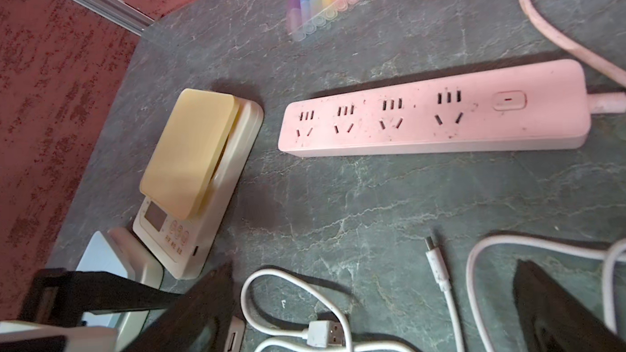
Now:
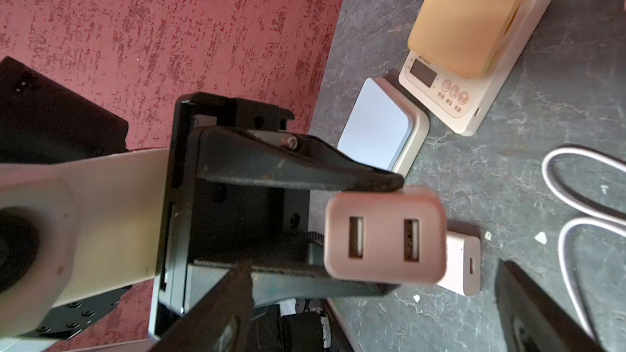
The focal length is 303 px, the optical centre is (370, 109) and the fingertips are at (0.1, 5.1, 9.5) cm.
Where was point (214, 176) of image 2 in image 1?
out of view
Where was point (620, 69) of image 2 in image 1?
[291, 192]
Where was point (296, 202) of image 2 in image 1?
out of view
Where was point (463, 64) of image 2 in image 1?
[178, 209]
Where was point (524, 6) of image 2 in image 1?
[229, 147]
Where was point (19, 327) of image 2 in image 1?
out of view
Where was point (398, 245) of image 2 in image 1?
out of view
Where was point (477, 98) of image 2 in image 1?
[194, 237]
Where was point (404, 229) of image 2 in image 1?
out of view
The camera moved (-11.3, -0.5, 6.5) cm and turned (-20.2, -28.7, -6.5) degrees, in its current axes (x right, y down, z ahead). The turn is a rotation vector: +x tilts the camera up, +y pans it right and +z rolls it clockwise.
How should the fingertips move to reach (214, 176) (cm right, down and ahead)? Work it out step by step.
In image 1: out of view, so can't triangulate
Depth by eye ≈ 12.5 cm
Right of the camera ≈ -6.4 cm
Down from the camera ≈ 2.6 cm
From the fingertips = (right, down, depth) − fingertips = (-6.4, 2.6, 12.5) − (0.1, 5.1, 9.5) = (-6.5, -2.5, 3.0) cm
If I closed now, would that point be between the fingertips? no
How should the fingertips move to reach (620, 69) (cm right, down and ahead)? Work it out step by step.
In image 1: (291, 192)
Lens distortion: small
Without the rotation = (291, 192) rotated by (20.2, 28.7, 6.5) degrees = (445, 81)
Parallax in x = 445 − 620 = -175 px
Pixels from centre = 445 − 370 = 75 px
Depth = (focal length × move right − pixels from centre × move ahead) / parallax = (303 × (-11.3) − 75 × 6.5) / (-175) = (-3423.9 − 487.5) / (-175) = -3911.4 / (-175) = 22.4 cm
Right of the camera ≈ 18.6 cm
Down from the camera ≈ -2.8 cm
From the fingertips = (right, down, depth) − fingertips = (18.6, -2.8, 22.4) − (0.1, 5.1, 9.5) = (18.5, -7.9, 12.9) cm
If I closed now, would that point be between the fingertips? no
